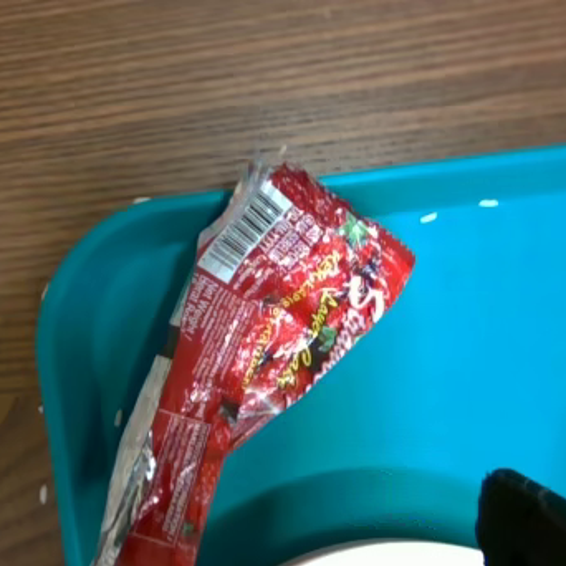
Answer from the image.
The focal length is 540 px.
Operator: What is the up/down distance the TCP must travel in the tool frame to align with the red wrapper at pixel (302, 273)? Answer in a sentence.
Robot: It's 0.2 inches up.
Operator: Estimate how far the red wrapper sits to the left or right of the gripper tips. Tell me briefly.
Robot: Roughly 0.9 inches to the right for the red wrapper.
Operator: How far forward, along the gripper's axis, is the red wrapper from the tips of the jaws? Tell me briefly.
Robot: Roughly 3.4 inches ahead of the tips.
